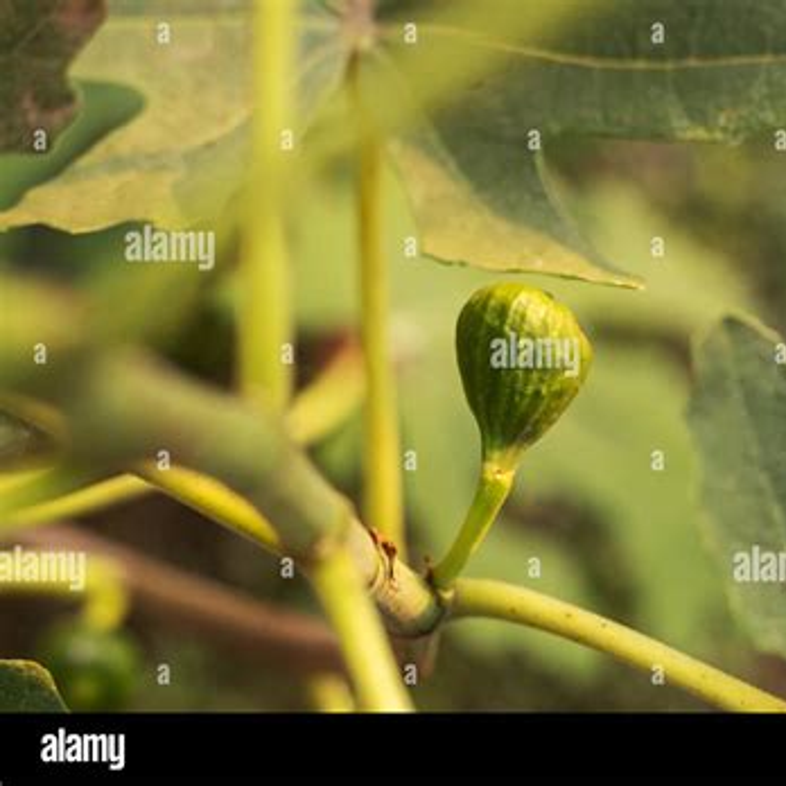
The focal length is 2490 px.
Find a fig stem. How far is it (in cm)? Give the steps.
Location: (376, 328)
Edges: (357, 57), (403, 559)
Size in pixels = sqrt((403 - 357)^2 + (559 - 57)^2) = 504 px
Physical size ≈ 8.9 cm
Depth = focal length * physical size / size in pixels = 2490 * 8.9 / 504 = 44.0 cm
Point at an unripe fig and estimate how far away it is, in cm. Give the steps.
Location: (511, 394)
Edges: (448, 590), (538, 290)
Size in pixels = sqrt((538 - 448)^2 + (590 - 290)^2) = 313 px
Physical size ≈ 4.8 cm
Depth = focal length * physical size / size in pixels = 2490 * 4.8 / 313 = 38.2 cm
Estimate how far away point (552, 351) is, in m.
0.377
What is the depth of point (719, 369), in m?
0.450
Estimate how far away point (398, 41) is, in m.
0.455
